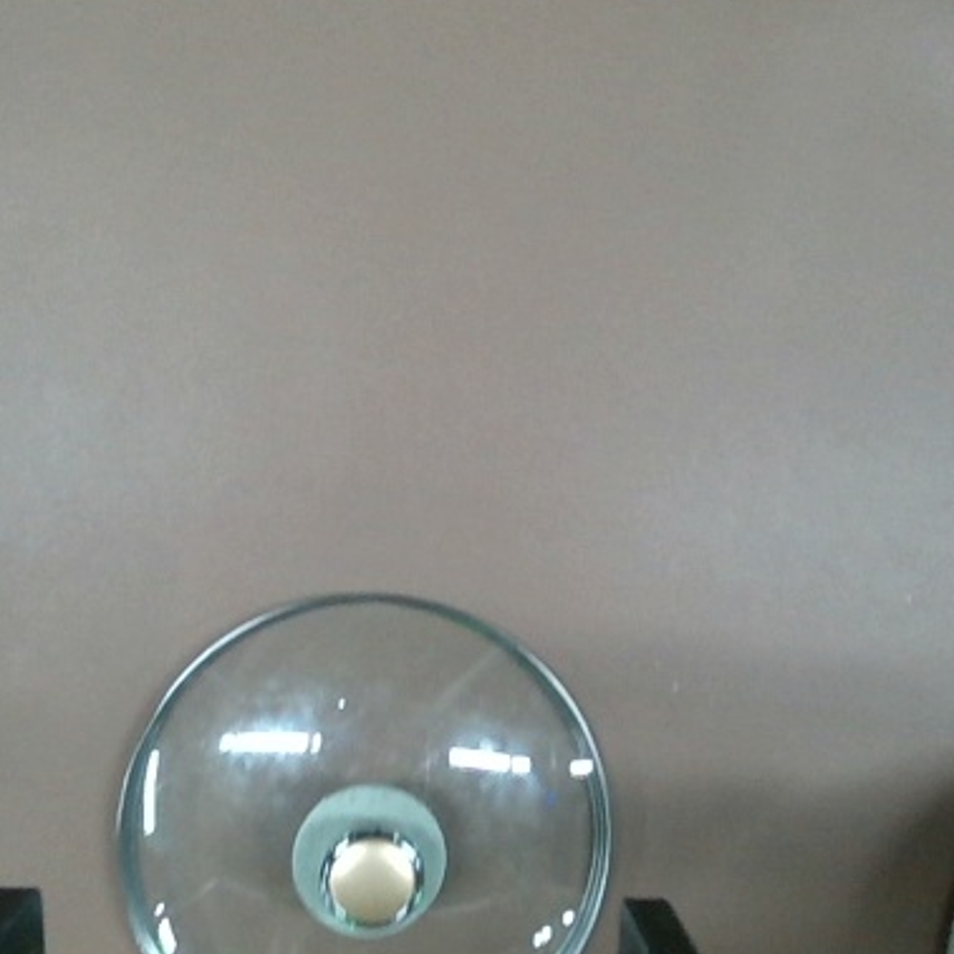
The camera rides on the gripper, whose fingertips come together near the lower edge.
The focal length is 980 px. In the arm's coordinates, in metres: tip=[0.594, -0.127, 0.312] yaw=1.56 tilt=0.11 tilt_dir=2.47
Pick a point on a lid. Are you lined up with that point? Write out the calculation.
Lid: at (359, 697)
Where the gripper would land: (331, 709)
Error right in the image ≈ 0.014 m
Error up in the image ≈ 0.005 m
Image right, in the arm's axes = (cos(yaw), sin(yaw)) = (cos(1.56), sin(1.56)) = (0.011, 1.000)
Image up, in the arm's axes = (-sin(yaw), cos(yaw)) = (-1.000, 0.011)
Move = error right * image right + error up * image up = 0.014 * (0.011, 1.000) + 0.005 * (-1.000, 0.011) = (-0.005, 0.014) m
Target = tip + move = (0.594, -0.127) + (-0.005, 0.014) = (0.589, -0.113) m
Length of the move = sqrt((-0.005)^2 + 0.014^2) = 0.015 m
Lined up (within 0.02 m)? 0.015 < 0.02, so yes
